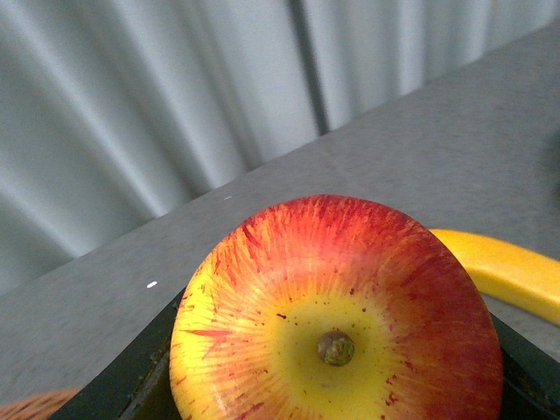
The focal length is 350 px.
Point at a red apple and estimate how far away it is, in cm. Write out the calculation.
Pixel: (338, 316)
Edge pixels: (179, 307), (486, 307)
Size in pixels = 486 − 179 = 307 px
Real size ≈ 5.9 cm
Depth = focal length × real size ÷ size in pixels = 350 × 5.9 ÷ 307 = 6.7 cm
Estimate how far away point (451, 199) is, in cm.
33.3
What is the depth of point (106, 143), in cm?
37.2
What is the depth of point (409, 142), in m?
0.411
